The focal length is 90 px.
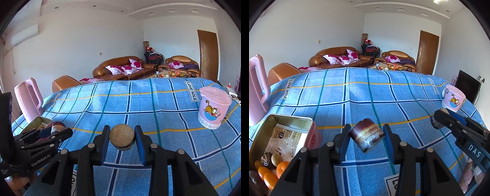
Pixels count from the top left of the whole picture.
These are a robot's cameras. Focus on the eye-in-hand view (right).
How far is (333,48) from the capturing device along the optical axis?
2.246 metres

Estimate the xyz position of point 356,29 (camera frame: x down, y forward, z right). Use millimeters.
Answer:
(-3119, 2978, -416)

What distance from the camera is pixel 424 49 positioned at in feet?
9.402

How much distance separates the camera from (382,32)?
3.142 metres

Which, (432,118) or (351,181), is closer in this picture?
(351,181)

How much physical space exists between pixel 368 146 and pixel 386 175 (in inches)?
3.05

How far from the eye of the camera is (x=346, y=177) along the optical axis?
0.100 meters

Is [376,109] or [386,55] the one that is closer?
[376,109]

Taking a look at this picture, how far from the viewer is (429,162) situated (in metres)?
0.048

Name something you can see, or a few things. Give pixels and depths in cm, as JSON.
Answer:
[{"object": "blue checked cloth", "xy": [354, 93], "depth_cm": 27.1}, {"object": "open pink tin", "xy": [289, 120], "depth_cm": 14.3}]

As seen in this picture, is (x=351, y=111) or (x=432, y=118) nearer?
(x=432, y=118)

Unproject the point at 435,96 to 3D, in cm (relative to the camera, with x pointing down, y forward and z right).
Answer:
(-2.8, 31.5, 29.3)

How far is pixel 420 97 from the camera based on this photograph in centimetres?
29.7

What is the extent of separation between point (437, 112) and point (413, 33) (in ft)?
14.164

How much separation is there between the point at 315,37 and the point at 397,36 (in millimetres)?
3193

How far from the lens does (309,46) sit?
168.5cm

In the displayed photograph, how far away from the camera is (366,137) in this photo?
90mm

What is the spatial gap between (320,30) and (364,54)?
213.8cm
